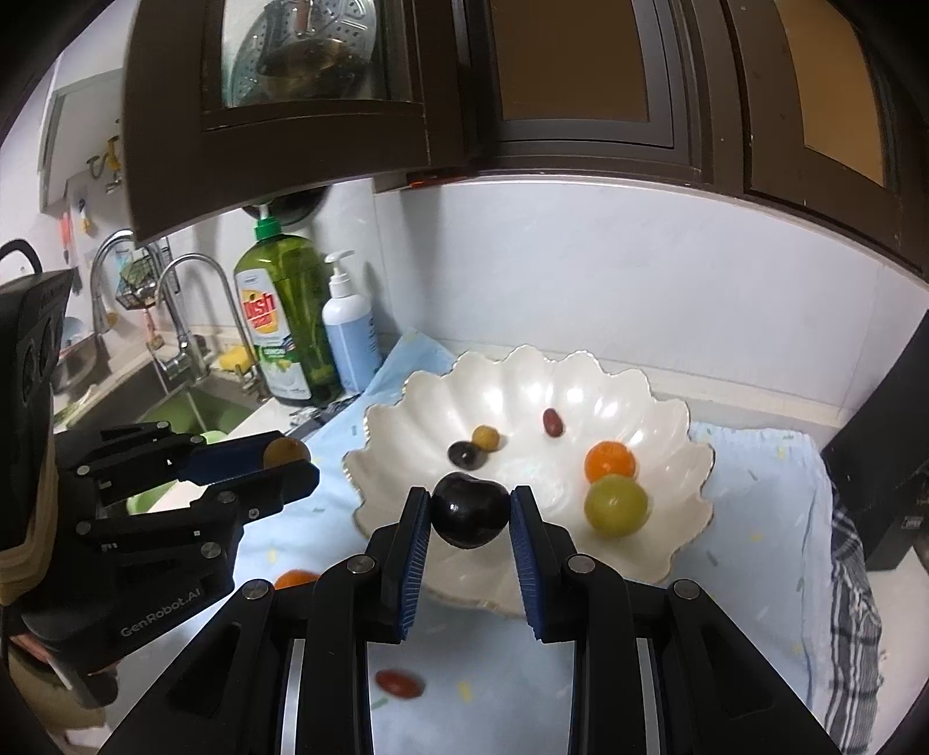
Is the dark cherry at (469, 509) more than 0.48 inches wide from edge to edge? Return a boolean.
true
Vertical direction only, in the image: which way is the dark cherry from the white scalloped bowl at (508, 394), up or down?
down
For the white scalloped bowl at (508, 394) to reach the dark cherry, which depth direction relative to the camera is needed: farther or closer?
closer
